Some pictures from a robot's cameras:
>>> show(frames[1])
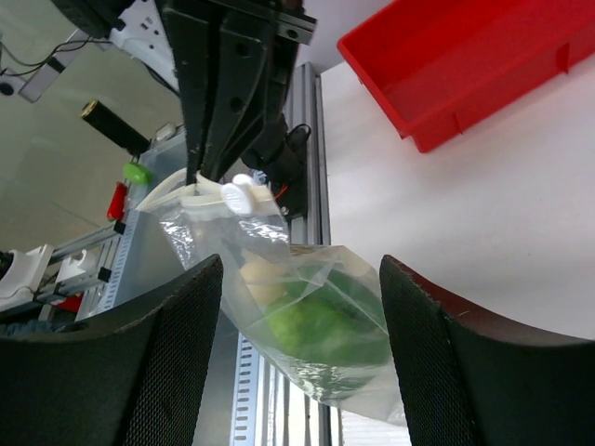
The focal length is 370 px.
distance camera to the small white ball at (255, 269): 216 mm.
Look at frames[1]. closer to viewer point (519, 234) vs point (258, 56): Point (258, 56).
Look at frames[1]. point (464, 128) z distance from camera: 512 mm.
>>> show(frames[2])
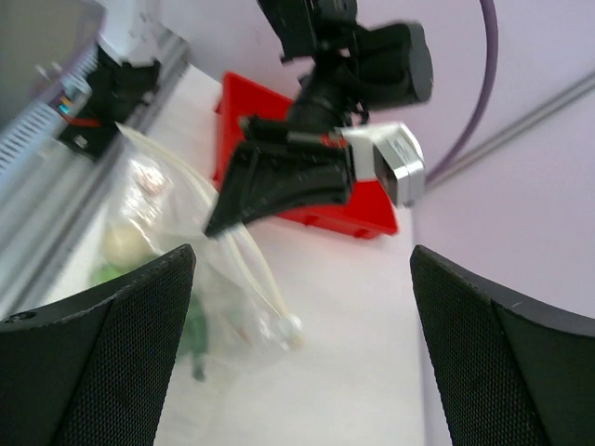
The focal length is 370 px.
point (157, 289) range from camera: 116 mm.
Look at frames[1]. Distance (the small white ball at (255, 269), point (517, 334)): 162 mm.
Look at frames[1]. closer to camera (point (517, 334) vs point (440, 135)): Point (517, 334).
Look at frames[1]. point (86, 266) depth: 886 mm.
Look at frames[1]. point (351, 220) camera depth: 550 mm.
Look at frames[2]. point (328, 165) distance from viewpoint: 294 mm.
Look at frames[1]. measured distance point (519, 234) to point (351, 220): 223 mm.
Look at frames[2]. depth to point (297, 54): 335 mm.
